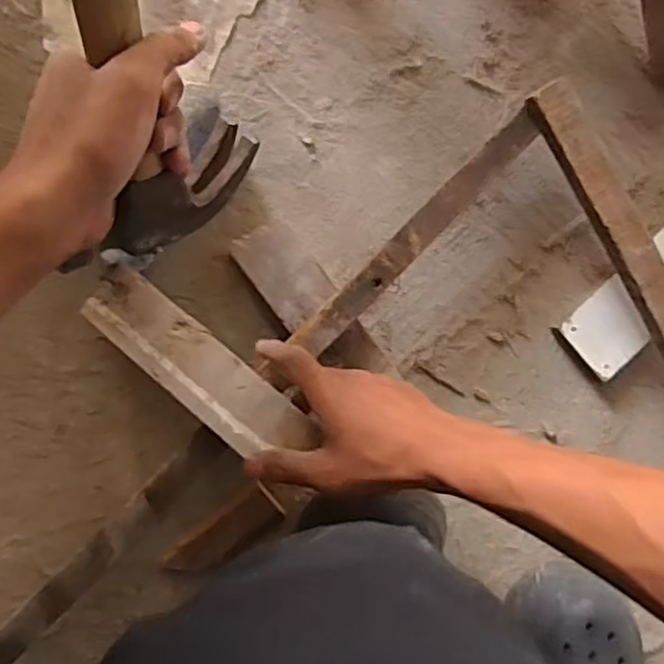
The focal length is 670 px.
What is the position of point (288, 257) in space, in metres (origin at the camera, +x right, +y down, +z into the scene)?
(-0.034, -0.061, 0.538)

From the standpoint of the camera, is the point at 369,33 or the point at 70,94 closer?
the point at 70,94

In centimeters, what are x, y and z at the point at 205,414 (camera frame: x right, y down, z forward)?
(-9.1, 5.9, 49.1)

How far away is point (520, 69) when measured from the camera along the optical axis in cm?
58.4

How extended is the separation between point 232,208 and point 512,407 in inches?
11.83

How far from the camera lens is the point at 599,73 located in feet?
1.956

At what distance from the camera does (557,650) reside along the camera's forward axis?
52.6cm

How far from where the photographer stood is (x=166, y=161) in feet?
1.192

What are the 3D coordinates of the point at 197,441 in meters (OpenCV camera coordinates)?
(-0.102, 0.082, 0.516)

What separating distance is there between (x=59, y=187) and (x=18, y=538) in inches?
14.40

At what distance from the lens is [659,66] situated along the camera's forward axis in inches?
22.50

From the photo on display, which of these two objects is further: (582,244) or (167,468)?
(582,244)

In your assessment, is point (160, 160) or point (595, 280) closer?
point (160, 160)

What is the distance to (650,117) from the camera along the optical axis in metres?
0.606

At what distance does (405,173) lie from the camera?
0.572 m

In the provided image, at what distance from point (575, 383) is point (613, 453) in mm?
75

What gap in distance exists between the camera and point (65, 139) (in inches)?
11.59

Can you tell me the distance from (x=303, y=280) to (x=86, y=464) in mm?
230

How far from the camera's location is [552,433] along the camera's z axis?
1.945 feet

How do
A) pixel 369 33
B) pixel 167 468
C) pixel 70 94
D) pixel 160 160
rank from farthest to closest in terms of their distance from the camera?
pixel 369 33
pixel 167 468
pixel 160 160
pixel 70 94

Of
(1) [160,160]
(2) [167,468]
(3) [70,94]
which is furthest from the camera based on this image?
(2) [167,468]

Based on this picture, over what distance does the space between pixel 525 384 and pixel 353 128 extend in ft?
0.890

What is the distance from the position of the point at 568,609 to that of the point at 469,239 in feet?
1.015
